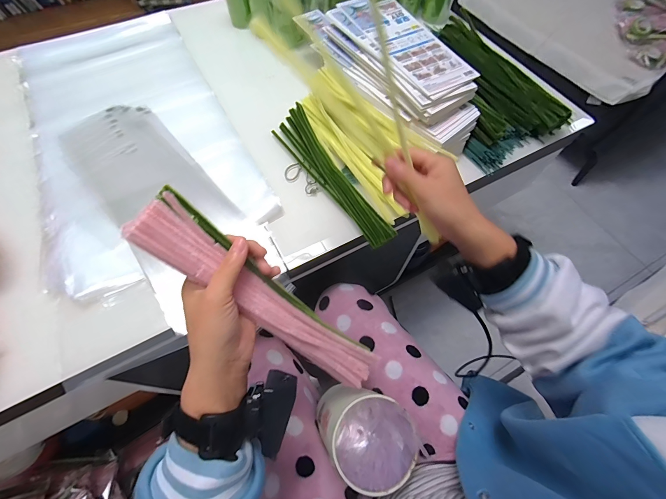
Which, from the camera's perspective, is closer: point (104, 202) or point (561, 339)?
point (561, 339)

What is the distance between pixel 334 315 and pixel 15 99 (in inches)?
32.30

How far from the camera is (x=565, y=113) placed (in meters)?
0.560

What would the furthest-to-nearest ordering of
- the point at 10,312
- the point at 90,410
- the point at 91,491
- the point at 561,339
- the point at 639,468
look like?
the point at 90,410
the point at 91,491
the point at 10,312
the point at 561,339
the point at 639,468

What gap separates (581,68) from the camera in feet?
3.483

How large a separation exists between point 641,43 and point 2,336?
1.752 meters

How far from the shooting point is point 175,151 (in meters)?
0.538

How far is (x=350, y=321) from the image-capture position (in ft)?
1.686

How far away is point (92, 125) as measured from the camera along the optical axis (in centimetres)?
55.0

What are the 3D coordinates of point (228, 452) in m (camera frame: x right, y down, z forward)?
(-0.085, 0.166, 0.258)

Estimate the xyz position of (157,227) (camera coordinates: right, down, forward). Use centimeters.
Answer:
(-13.1, -1.7, 23.7)

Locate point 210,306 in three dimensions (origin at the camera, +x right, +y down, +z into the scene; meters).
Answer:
(-0.095, 0.045, 0.246)

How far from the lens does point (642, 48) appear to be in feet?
3.330

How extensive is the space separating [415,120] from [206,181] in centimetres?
35.9

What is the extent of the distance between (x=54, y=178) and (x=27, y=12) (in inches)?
82.83

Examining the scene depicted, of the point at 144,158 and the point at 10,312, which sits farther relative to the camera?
the point at 144,158

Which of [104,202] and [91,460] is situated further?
[91,460]

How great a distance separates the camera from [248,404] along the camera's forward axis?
10.98 inches

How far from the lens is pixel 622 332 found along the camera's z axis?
31.6 centimetres

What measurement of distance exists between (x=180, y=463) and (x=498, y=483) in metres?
0.310

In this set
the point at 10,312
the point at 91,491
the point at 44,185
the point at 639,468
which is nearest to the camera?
the point at 639,468

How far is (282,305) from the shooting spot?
12.13 inches

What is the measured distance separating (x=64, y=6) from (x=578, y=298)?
2691mm
